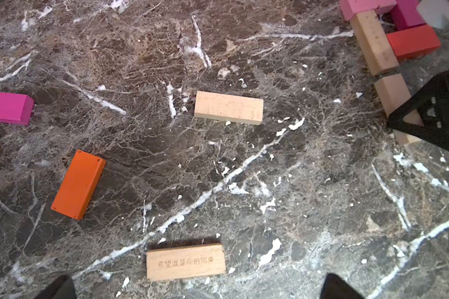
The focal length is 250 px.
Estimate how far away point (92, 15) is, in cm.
31.8
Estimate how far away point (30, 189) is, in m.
0.27
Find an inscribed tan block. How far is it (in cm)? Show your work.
Location: (185, 261)
Endpoints: (147, 266), (224, 258)
Apparent size = √((224 - 147)² + (266 - 258)²) = 77 px
True size ≈ 7.4 cm
Distance from the camera = focal length × true size / apparent size = 250 × 7.4 / 77 = 24.0 cm
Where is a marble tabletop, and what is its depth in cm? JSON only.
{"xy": [192, 3], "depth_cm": 32.5}
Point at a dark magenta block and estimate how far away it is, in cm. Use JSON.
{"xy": [407, 3], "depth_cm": 31.6}
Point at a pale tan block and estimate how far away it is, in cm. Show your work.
Location: (228, 107)
Endpoints: (195, 104), (262, 112)
Apparent size = √((262 - 195)² + (112 - 104)²) = 67 px
True size ≈ 7.5 cm
Distance from the camera = focal length × true size / apparent size = 250 × 7.5 / 67 = 28.0 cm
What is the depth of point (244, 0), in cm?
32.9
